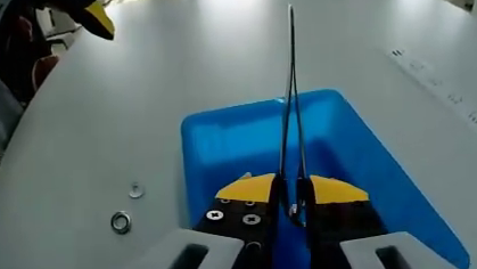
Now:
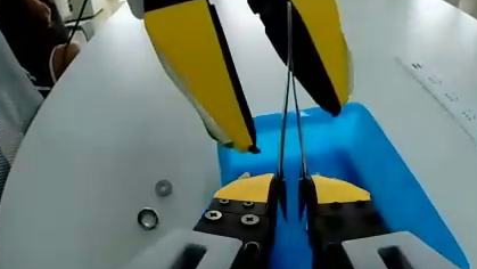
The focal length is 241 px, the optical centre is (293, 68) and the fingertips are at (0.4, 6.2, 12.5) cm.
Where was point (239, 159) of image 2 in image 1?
[208, 155]
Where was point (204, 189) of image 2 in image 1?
[175, 188]
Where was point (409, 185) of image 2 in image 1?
[394, 174]
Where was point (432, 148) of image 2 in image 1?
[418, 134]
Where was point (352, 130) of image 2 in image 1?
[328, 119]
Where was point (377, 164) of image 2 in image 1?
[357, 153]
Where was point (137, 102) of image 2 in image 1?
[114, 105]
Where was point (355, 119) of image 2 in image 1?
[332, 108]
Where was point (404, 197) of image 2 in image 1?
[389, 187]
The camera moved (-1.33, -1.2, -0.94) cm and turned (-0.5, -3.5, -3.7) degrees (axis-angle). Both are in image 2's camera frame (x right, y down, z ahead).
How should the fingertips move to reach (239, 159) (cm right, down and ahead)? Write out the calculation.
Same point in image 1: (208, 155)
Lens distortion: too large to triangulate
Estimated depth ≈ 18.1 cm
Right of the camera ≈ -4.3 cm
Down from the camera ≈ 7.3 cm
From the fingertips = (right, down, depth) - fingertips = (-4.3, 7.3, 18.1) - (0.4, 6.2, 12.5) = (-4.7, 1.1, 5.6) cm
Would closing now pinch that exact spot? no
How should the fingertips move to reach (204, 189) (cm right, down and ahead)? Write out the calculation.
Same point in image 1: (175, 188)
Lens distortion: too large to triangulate
Estimated depth ≈ 17.0 cm
Right of the camera ≈ -7.3 cm
Down from the camera ≈ 10.0 cm
From the fingertips = (right, down, depth) - fingertips = (-7.3, 10.0, 17.0) - (0.4, 6.2, 12.5) = (-7.7, 3.8, 4.5) cm
Would closing now pinch that exact spot? no
